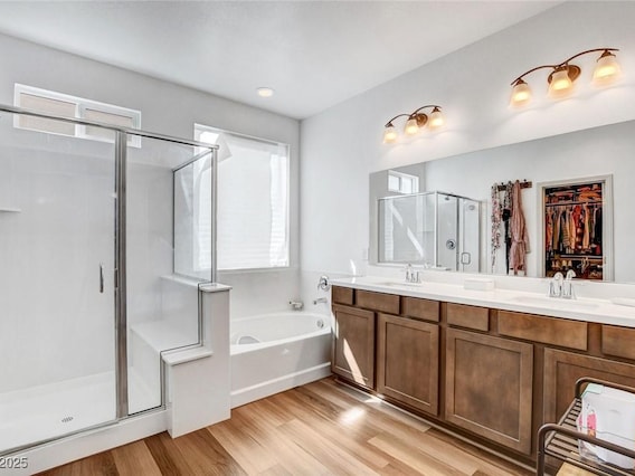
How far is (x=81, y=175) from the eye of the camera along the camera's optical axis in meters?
2.62

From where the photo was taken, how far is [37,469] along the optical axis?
6.11ft

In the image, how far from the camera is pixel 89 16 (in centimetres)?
223

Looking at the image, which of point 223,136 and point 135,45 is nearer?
point 135,45

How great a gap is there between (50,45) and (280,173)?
2256 mm

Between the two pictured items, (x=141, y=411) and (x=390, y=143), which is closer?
(x=141, y=411)

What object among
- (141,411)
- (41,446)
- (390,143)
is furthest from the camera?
(390,143)

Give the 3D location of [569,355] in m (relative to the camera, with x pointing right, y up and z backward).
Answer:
(1.25, -0.58, -1.66)

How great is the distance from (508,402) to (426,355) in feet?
1.72

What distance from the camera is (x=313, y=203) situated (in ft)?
13.0

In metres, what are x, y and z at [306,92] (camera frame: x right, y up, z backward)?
(-0.10, 1.45, -3.36)

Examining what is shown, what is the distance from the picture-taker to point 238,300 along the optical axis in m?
3.62

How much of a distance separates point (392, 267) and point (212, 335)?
1652mm

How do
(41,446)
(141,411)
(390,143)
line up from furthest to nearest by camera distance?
(390,143)
(141,411)
(41,446)

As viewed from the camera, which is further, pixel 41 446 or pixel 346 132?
pixel 346 132

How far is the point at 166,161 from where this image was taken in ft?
9.10

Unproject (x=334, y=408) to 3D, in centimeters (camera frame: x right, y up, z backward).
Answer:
(13, -127, -253)

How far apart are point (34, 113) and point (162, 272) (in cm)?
136

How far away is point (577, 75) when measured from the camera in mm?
2028

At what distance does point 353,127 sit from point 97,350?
118 inches

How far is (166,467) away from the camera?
1895mm

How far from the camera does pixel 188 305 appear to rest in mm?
2641

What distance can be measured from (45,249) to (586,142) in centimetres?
376
